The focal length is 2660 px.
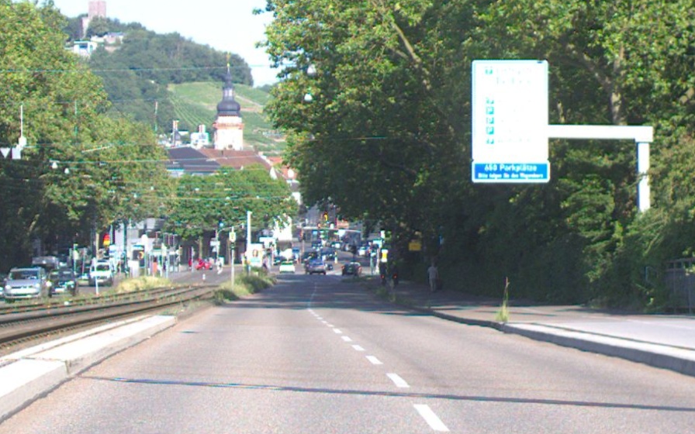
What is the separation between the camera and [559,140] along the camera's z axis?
67951 millimetres

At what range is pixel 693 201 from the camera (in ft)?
198

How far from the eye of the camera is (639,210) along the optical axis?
72.0m

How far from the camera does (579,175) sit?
261ft

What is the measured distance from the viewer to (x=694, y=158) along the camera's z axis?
5993 cm

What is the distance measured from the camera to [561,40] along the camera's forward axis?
76384 mm

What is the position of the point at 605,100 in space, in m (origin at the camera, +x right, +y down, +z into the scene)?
(7.08, -3.18, 73.14)

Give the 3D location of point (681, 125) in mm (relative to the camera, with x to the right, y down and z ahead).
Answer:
(8805, -2414, 70280)

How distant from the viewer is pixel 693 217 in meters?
59.5

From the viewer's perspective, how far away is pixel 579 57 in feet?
241

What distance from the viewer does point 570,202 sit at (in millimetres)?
79174

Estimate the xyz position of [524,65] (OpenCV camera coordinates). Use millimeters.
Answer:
(4535, -3857, 68007)
